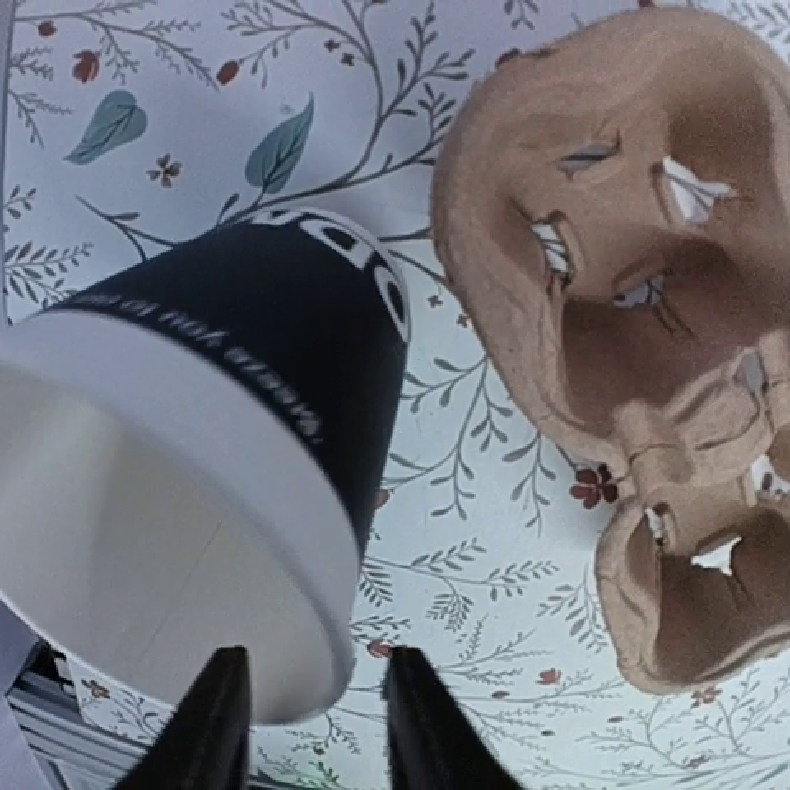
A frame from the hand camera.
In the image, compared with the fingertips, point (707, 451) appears higher.
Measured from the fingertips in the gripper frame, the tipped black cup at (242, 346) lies 0.5 in to the left, 2.2 in up and 0.8 in forward.
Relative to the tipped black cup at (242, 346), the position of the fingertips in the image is lower.
